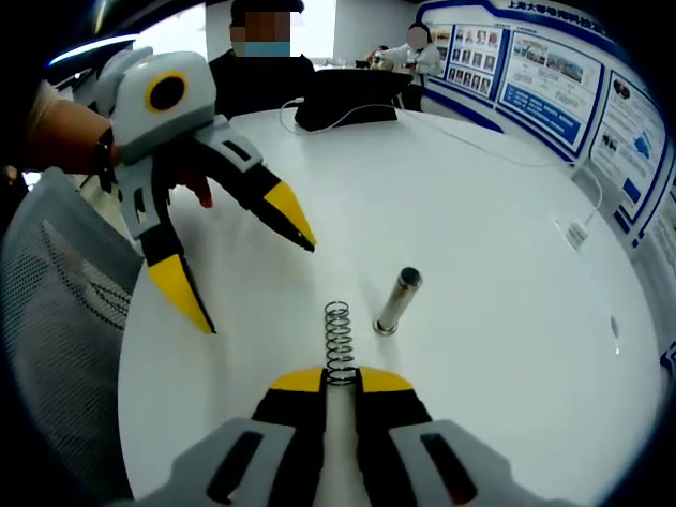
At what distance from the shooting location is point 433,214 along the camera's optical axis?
224mm

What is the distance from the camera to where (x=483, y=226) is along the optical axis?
21.9 centimetres

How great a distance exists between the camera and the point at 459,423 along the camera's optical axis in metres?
0.10

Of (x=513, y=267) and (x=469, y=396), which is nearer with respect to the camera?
(x=469, y=396)

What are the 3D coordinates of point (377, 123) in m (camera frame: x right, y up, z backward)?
(0.082, 0.275, -0.417)

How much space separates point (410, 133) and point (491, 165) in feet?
0.57

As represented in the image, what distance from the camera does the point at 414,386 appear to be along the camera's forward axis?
118mm

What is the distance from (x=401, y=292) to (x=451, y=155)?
34.9 centimetres

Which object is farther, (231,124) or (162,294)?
(231,124)

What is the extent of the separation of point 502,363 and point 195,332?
0.753 ft

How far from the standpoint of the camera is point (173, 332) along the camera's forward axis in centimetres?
12.9

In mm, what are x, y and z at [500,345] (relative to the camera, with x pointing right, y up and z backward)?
(127, -71, -132)

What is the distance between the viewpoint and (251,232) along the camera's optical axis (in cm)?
19.6

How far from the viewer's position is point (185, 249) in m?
0.18

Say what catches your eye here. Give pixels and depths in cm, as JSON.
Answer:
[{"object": "spring", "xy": [339, 336], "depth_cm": 14.0}]

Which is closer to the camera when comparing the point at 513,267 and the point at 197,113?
the point at 197,113

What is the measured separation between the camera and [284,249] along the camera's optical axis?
184 mm

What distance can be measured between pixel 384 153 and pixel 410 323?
0.26 metres
